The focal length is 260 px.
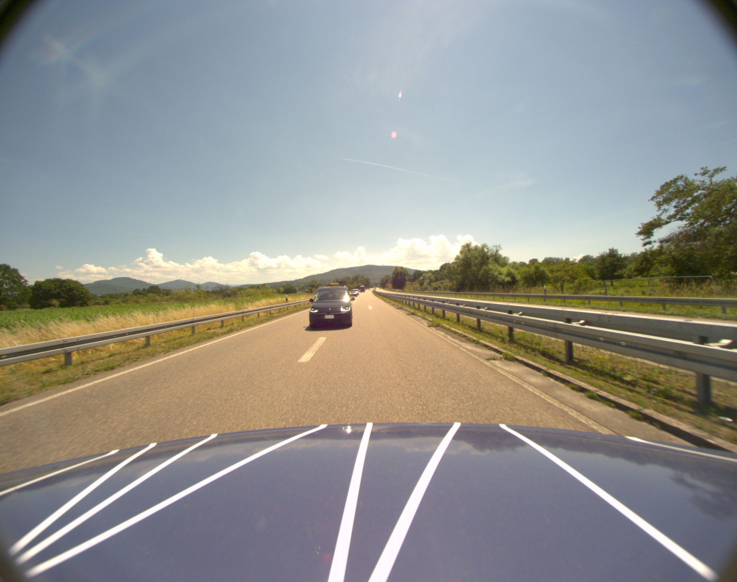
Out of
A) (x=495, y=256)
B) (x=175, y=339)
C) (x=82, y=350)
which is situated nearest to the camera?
(x=82, y=350)

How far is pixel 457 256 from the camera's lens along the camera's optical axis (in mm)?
58963

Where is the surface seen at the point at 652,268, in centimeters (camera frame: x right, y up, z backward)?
(2894, 264, -2647)

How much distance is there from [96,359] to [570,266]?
168 feet

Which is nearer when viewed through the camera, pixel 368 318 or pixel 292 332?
pixel 292 332

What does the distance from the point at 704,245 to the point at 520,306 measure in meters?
18.0

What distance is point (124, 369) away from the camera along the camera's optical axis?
6.11 meters

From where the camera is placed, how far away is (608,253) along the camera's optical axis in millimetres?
72328

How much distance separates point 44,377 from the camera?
17.1 ft

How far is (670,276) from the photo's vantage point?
25.6 m

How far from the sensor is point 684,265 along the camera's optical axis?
937 inches

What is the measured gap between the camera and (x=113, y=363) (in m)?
6.29

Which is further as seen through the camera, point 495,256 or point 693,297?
point 495,256

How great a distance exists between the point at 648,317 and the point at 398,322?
37.9ft

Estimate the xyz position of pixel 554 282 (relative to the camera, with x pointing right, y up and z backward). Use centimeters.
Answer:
(3466, 221, -4852)

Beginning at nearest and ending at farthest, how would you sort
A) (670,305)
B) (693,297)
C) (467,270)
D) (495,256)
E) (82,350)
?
1. (82,350)
2. (670,305)
3. (693,297)
4. (495,256)
5. (467,270)

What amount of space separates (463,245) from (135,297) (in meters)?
96.9

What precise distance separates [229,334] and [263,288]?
72689mm

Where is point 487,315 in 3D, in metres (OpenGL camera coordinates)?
(4.03, -0.73, -8.85)

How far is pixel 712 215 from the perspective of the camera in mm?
21963

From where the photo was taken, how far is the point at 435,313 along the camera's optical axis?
15753 millimetres

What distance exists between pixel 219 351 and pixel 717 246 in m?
39.4

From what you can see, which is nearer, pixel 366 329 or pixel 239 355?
pixel 239 355
